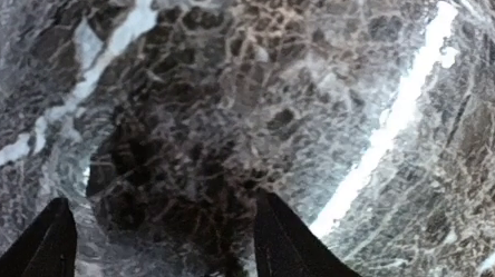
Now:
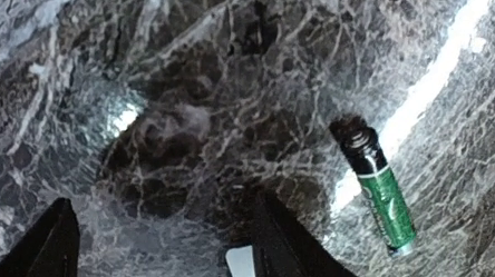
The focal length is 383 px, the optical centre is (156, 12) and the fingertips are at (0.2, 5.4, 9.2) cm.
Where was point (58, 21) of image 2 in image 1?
out of view
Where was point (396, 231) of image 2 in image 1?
out of view
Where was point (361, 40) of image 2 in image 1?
[219, 220]
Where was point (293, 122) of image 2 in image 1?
[168, 275]
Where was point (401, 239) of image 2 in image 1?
out of view
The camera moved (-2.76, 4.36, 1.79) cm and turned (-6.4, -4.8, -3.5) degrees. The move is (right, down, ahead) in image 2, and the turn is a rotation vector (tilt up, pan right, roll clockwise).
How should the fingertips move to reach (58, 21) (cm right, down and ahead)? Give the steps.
In image 1: out of view, so can't triangulate
Estimated depth ≈ 10.5 cm
Right of the camera = (x - centre x) × depth / focal length = (58 - 156) × 10.5 / 383 = -2.7 cm
Down from the camera = (y - centre y) × depth / focal length = (21 - 12) × 10.5 / 383 = 0.2 cm
Offset = (right, down, depth) - fingertips = (-2.7, 0.2, 10.5) - (0.2, 5.4, 9.2) = (-2.9, -5.2, 1.3) cm
Would closing now pinch that exact spot? no
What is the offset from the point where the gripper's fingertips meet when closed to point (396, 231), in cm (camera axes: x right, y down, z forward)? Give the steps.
In image 1: out of view, so can't triangulate
Estimated depth ≈ 8.0 cm
Right of the camera ≈ 6.7 cm
Down from the camera ≈ 6.1 cm
Offset = (right, down, depth) - fingertips = (6.7, 6.1, 8.0) - (0.2, 5.4, 9.2) = (6.5, 0.7, -1.2) cm
Would closing now pinch that exact spot? no
